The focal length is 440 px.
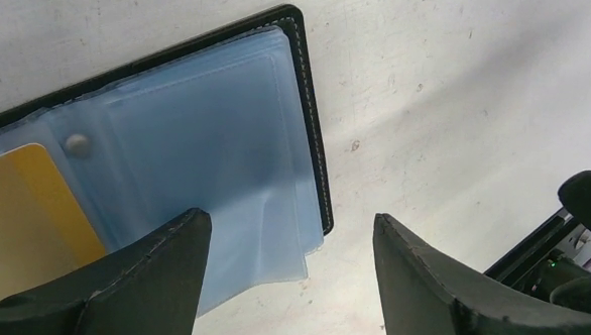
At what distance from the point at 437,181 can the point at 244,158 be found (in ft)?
0.472

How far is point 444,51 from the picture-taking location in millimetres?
205

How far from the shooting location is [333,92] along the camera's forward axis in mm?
175

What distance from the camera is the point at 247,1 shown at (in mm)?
137

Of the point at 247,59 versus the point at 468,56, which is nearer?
the point at 247,59

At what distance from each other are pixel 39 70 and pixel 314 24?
0.288 ft

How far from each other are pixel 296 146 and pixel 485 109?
146 millimetres

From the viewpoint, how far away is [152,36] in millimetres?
125

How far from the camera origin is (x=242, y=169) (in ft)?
0.497

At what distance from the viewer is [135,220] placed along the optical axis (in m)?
0.139

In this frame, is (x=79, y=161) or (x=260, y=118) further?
(x=260, y=118)

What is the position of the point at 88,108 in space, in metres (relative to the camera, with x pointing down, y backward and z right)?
(-0.016, -0.120, -0.057)

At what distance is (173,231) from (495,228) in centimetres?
29.0

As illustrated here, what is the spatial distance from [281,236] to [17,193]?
0.094 meters

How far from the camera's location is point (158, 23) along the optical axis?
12.4 centimetres

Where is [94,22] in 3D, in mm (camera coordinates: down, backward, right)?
(-38, -115, -53)

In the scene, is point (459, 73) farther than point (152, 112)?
Yes

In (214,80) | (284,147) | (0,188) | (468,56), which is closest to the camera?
(0,188)

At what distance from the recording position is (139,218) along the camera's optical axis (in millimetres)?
139

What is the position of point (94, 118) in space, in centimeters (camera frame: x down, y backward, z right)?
(-1.4, -12.2, -5.6)

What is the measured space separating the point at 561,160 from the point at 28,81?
37.9 centimetres

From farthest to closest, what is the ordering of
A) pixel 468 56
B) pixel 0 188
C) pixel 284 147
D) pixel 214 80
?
pixel 468 56
pixel 284 147
pixel 214 80
pixel 0 188

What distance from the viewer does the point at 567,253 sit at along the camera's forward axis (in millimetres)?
447
